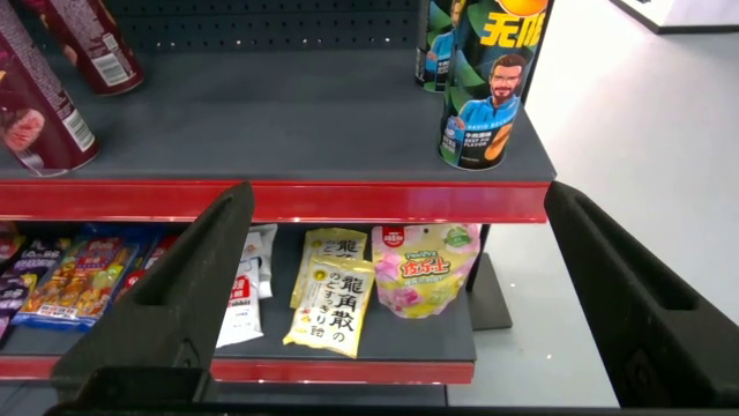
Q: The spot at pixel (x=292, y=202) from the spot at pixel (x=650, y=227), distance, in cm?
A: 184.0 centimetres
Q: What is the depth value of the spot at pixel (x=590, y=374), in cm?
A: 122.3 centimetres
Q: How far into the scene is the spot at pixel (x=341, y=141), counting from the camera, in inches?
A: 15.5 inches
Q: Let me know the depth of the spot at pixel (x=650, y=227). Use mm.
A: 1639 millimetres
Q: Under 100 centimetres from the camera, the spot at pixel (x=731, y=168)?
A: no
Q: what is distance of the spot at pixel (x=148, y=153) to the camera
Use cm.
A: 38.1 centimetres
